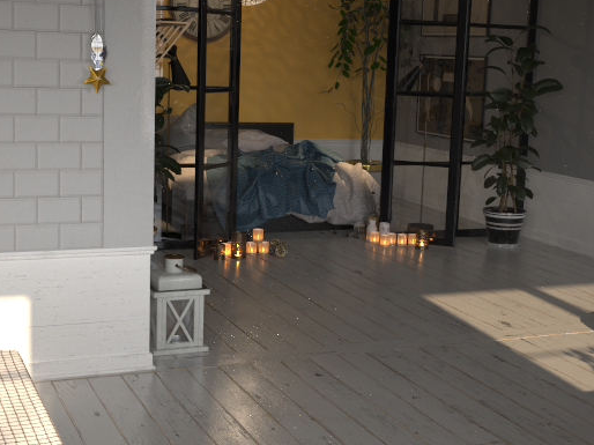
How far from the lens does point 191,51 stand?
24.8ft

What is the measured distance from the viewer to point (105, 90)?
4565 mm

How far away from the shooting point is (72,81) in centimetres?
450

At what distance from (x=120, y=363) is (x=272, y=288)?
1927 millimetres

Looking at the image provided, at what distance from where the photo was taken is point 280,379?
15.7ft

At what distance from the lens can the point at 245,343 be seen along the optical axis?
535cm

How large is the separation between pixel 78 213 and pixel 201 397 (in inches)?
38.9

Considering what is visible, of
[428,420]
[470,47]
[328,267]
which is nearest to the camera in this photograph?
[428,420]

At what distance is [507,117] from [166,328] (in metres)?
3.94

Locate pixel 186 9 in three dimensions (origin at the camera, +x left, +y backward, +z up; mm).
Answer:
(804, -7489, 1554)

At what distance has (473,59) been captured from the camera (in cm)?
848

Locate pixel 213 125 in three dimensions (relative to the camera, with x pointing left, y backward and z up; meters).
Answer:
(0.60, -7.41, 0.70)

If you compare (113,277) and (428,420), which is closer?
(428,420)

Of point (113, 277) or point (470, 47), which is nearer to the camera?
point (113, 277)

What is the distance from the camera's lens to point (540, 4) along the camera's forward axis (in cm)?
859

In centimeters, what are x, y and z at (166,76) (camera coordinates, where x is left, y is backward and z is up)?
(95, -753, 107)

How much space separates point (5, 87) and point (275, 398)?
178 cm

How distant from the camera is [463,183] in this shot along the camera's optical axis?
28.4 feet

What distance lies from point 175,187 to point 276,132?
3.14m

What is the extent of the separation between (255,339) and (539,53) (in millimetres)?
3768

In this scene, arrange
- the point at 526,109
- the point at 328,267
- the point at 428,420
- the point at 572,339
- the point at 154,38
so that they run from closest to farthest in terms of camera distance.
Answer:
the point at 428,420, the point at 154,38, the point at 572,339, the point at 328,267, the point at 526,109

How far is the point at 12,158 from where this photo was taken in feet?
14.6

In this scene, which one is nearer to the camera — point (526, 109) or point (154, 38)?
point (154, 38)
